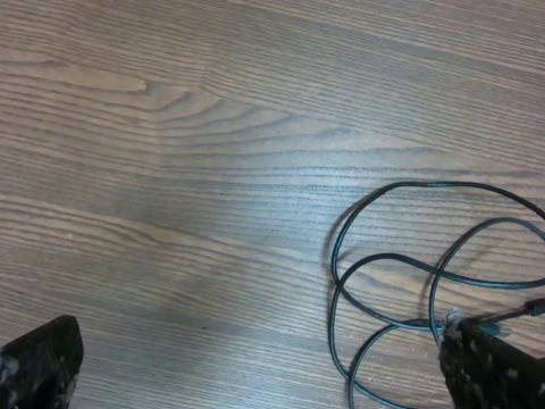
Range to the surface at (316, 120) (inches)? Around 13.2 in.
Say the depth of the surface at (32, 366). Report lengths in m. 0.075 m from the camera.
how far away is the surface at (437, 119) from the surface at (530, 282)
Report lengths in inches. Estimated: 6.9 in.
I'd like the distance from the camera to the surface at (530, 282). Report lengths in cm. Approximately 34.6 cm.
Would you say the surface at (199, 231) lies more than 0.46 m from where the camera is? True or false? False.
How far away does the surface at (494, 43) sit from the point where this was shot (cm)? Approximately 35.6 cm.
